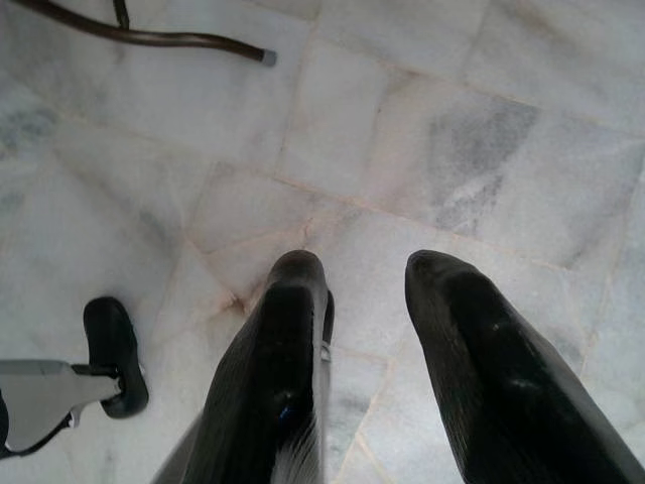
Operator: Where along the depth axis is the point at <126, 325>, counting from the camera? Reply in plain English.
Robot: 647 mm from the camera.
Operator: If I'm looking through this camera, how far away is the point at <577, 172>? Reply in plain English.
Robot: Maybe 654 mm.
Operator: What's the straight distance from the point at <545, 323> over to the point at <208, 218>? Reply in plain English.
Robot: Around 563 mm, point to point.
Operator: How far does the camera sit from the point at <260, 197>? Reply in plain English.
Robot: I'd estimate 673 mm.
